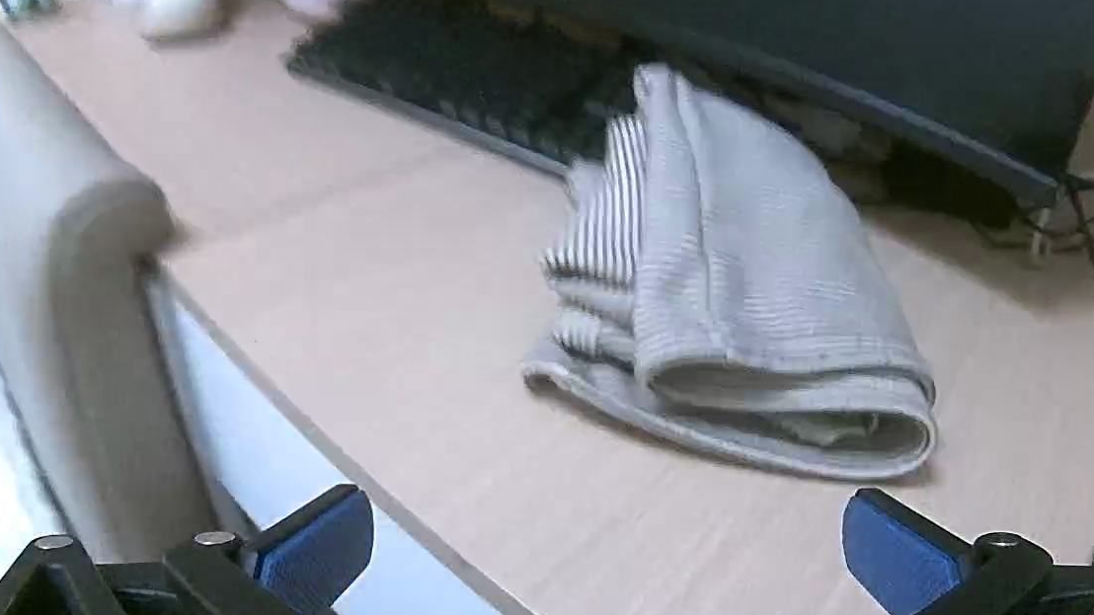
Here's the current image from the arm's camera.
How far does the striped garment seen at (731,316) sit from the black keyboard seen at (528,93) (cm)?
around 28.6 cm

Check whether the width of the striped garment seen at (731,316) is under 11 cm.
nope

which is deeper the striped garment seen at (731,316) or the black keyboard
the black keyboard

